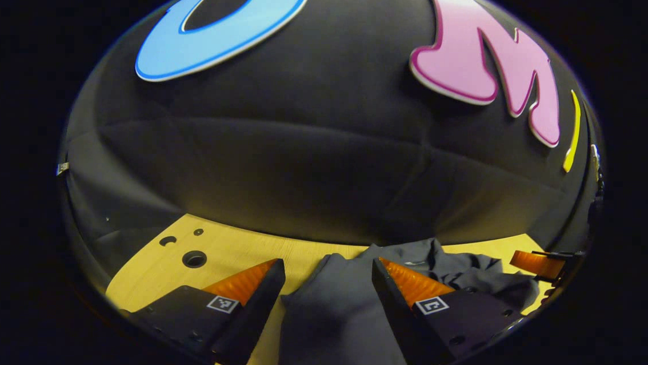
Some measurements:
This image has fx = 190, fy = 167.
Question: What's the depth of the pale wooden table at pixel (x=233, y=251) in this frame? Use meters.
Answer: 0.292 meters

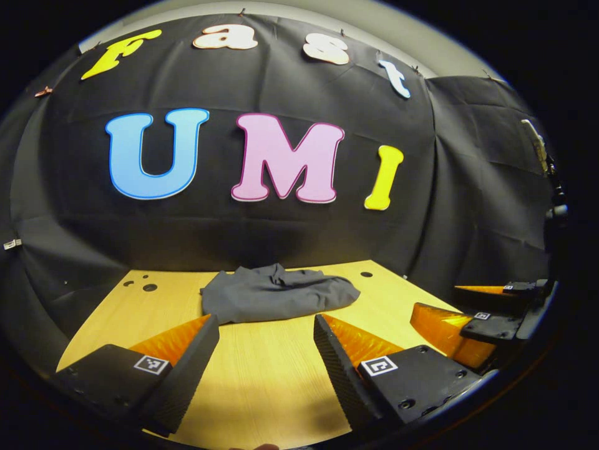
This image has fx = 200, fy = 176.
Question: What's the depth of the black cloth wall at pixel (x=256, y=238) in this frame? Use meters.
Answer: 0.664 meters

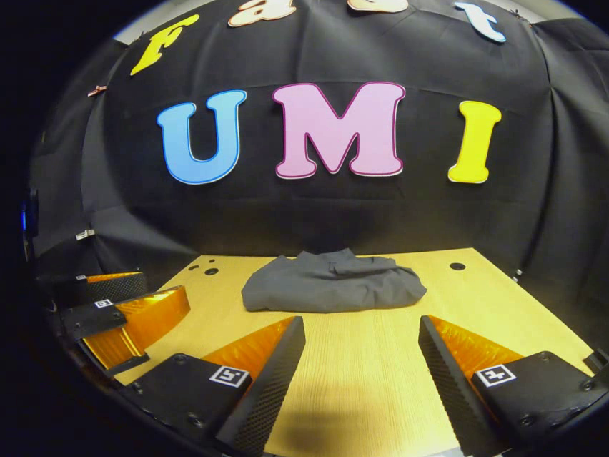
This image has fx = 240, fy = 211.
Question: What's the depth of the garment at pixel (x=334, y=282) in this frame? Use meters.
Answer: 0.604 meters

